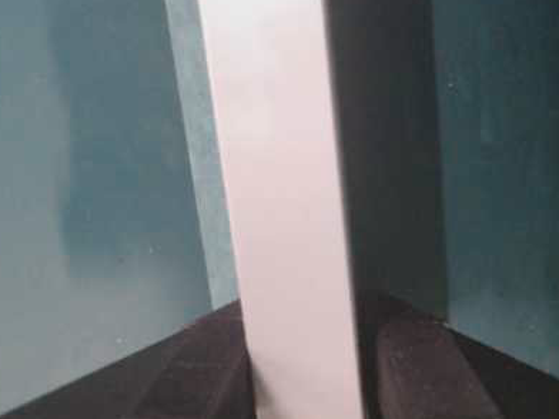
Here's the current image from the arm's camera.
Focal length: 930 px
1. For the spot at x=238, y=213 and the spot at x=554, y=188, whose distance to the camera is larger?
the spot at x=554, y=188
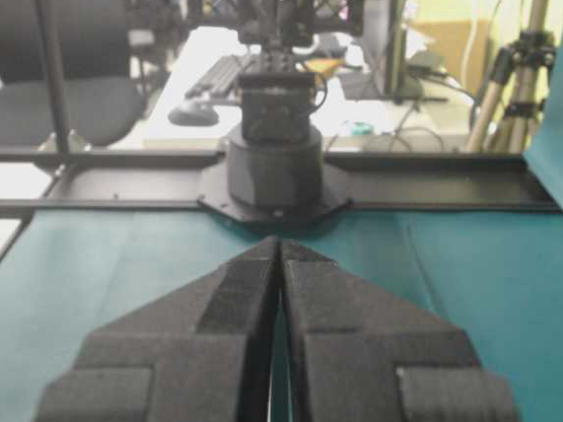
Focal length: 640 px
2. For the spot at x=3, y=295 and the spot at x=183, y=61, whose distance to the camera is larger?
the spot at x=183, y=61
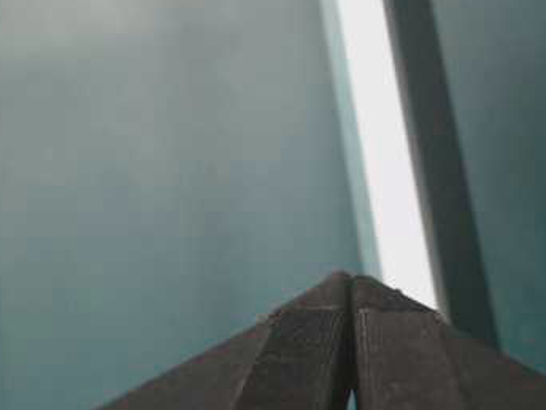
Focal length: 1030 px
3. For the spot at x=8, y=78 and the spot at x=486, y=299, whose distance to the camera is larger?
the spot at x=8, y=78
